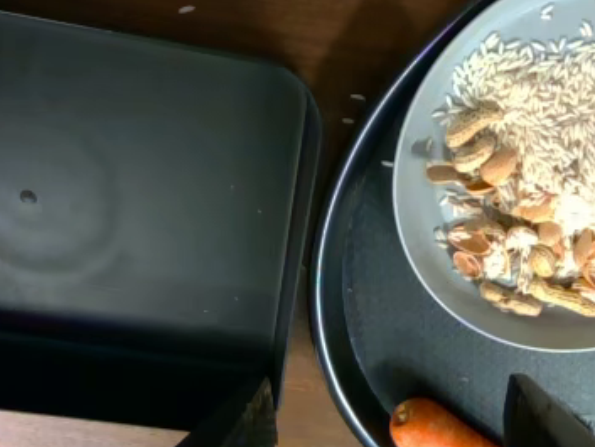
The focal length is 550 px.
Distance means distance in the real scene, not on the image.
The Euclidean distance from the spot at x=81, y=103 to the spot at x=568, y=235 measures 0.232 meters.
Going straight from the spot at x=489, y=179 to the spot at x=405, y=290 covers 0.081 meters.
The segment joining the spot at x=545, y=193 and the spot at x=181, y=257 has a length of 0.182 meters.
